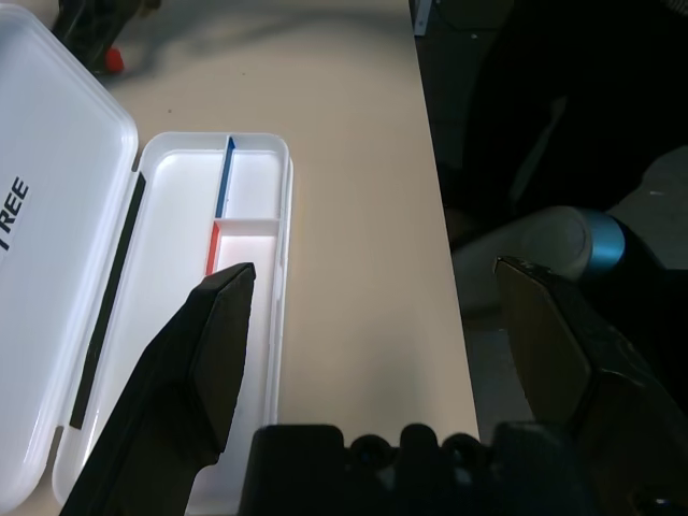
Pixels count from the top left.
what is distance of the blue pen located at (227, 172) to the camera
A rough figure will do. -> ~25 cm
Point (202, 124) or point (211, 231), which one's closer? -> point (211, 231)
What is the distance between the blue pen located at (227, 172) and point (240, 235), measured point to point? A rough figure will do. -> ~4 cm
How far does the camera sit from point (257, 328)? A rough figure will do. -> ~21 cm
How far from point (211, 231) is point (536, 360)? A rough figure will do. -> ~18 cm
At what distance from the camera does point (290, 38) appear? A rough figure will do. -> ~33 cm
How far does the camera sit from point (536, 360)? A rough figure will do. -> ~10 cm
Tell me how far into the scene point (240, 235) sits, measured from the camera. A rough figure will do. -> ~24 cm
